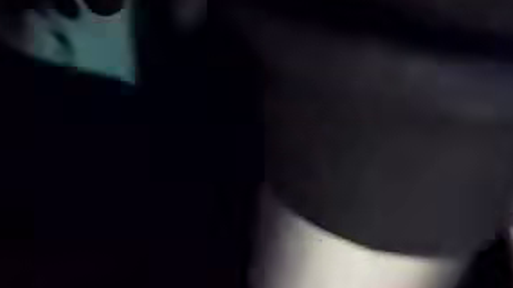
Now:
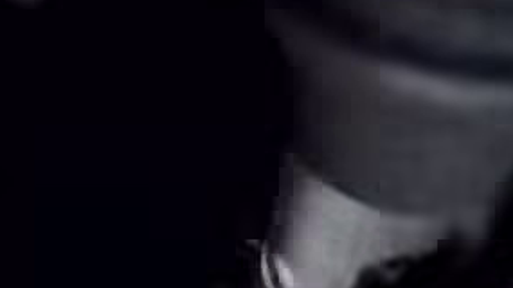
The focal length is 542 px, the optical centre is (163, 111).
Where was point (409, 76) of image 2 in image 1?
moved
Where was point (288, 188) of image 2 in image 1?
on the gripper
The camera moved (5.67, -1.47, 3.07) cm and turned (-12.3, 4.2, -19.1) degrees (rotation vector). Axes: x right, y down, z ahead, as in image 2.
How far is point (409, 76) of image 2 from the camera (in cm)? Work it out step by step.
Match in image 1: it moved, so can't triangulate
Depth: about 8.8 cm
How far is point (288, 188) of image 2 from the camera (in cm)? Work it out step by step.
Match in image 1: it moves with the camera, so can't triangulate
Depth: about 12.1 cm
